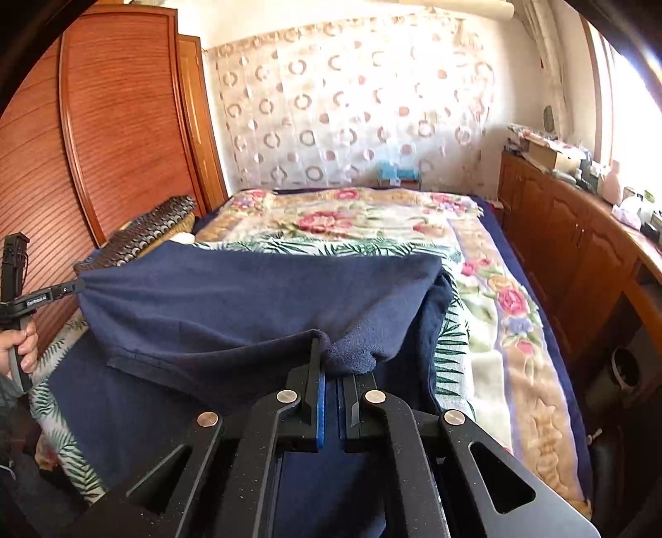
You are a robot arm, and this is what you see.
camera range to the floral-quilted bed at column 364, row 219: 1.11 m.
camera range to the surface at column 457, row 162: 1.64 m.
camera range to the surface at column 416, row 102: 1.46 m.
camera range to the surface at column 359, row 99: 1.56 m.
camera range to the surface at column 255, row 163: 2.05 m.
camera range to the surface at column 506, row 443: 0.33 m.
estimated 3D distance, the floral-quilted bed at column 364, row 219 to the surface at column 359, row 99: 1.18 m.
